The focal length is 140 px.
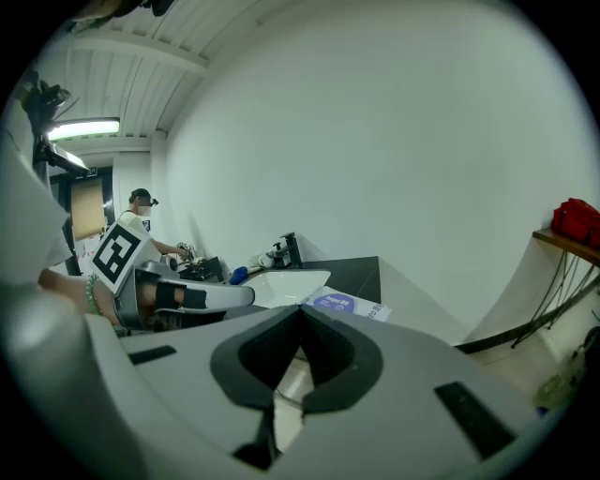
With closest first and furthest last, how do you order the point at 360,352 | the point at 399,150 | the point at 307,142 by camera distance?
1. the point at 360,352
2. the point at 399,150
3. the point at 307,142

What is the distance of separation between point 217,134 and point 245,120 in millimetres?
324

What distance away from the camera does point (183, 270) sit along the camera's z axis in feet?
2.955

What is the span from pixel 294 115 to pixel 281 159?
0.248 meters

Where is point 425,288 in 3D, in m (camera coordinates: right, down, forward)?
(0.573, 0.233, 0.506)

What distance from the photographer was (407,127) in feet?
1.335

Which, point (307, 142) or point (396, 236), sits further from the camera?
point (307, 142)

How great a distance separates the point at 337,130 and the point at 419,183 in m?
0.415

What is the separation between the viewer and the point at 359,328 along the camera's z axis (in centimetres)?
6.5

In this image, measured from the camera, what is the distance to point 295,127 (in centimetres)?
61.7

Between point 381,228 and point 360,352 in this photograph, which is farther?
point 381,228

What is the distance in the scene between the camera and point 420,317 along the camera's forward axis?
0.529 metres

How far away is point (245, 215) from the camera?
2.951 feet

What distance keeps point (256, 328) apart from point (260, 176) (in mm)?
849

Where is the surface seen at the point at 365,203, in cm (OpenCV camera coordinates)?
(27.6, -14.5, 56.7)

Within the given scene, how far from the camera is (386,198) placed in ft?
1.709

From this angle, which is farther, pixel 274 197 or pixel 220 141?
pixel 220 141

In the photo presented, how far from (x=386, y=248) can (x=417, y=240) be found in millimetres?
138

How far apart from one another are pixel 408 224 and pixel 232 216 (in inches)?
41.58

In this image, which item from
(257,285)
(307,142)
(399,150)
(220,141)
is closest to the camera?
(399,150)

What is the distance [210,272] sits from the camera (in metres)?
1.068

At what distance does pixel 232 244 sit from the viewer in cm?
102.8

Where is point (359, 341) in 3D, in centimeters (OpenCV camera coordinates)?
(2.7, 4.7, 5.3)
